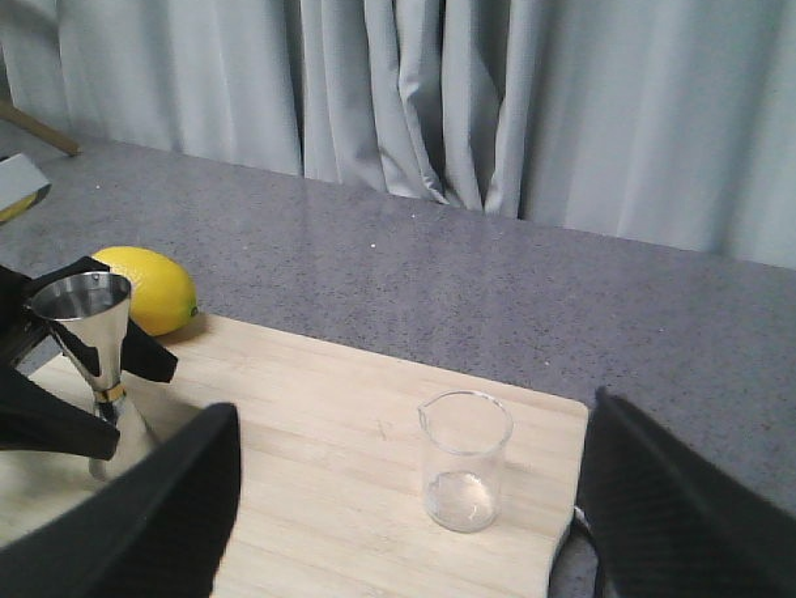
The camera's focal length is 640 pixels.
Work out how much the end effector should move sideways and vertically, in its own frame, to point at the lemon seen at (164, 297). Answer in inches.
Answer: To center the lemon seen at (164, 297) on the tool axis, the gripper moves 7.1 in to the left and 4.3 in down.
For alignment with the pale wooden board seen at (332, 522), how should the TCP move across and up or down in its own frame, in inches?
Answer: The gripper should go 1.9 in to the left and 7.0 in down.
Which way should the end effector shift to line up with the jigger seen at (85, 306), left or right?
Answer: Should be left.
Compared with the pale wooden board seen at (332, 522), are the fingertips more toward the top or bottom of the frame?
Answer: The fingertips are nearer the top of the frame than the pale wooden board seen at (332, 522).
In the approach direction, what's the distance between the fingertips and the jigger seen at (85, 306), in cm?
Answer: That'd be 21.6 cm.
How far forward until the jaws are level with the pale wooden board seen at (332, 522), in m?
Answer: Around 0.180 m forward.
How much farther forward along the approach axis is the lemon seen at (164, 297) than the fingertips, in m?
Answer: Looks like 0.326 m.
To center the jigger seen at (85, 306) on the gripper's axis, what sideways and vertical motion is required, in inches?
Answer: The sideways and vertical offset from the gripper's axis to the jigger seen at (85, 306) is 6.9 in to the left and 2.6 in down.
